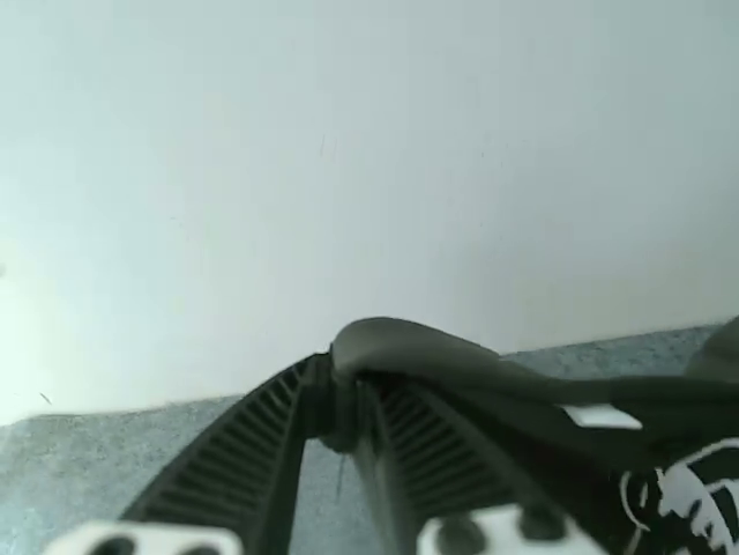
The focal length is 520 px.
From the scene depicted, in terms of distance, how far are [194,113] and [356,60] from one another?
10.1 cm

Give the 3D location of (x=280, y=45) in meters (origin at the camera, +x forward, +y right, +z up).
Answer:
(0.291, -0.049, 0.130)

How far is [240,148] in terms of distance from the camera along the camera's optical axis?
0.33 meters

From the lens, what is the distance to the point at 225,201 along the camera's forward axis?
34.8 centimetres

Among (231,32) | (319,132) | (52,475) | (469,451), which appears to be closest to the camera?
(469,451)

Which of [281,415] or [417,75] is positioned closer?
[281,415]

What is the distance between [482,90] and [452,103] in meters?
0.02

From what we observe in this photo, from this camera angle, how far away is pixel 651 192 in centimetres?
35.1

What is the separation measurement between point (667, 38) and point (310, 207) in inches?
9.17

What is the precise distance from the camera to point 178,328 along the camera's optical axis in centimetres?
41.8

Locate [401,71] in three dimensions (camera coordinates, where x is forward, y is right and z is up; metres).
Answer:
(0.301, 0.019, 0.120)

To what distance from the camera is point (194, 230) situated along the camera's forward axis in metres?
0.36

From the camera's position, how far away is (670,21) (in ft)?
0.94

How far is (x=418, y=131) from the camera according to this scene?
1.058ft

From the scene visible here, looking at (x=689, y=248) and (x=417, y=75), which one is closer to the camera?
(x=417, y=75)

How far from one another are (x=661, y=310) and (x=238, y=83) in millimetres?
356

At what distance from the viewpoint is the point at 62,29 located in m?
0.28

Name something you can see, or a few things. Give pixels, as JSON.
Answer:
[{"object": "shirt", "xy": [462, 364]}]
